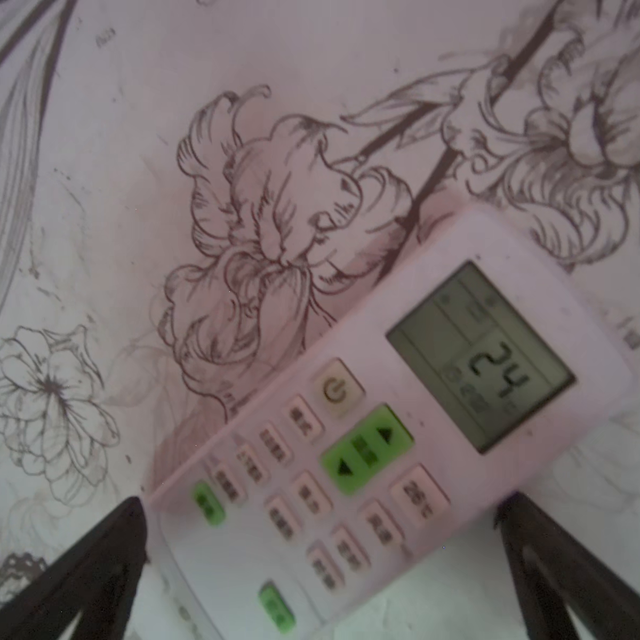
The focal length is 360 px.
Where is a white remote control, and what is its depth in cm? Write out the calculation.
Pixel: (471, 367)
Edge pixels: (186, 610), (571, 284)
Span in pixels = sqrt((571 - 186)^2 + (610 - 284)^2) = 504 px
Actual span: about 12.9 cm
Distance = focal length * actual span / span in pixels = 360 * 12.9 / 504 = 9.2 cm
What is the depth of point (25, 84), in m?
0.142
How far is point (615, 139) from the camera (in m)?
0.095
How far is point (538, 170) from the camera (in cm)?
9.9
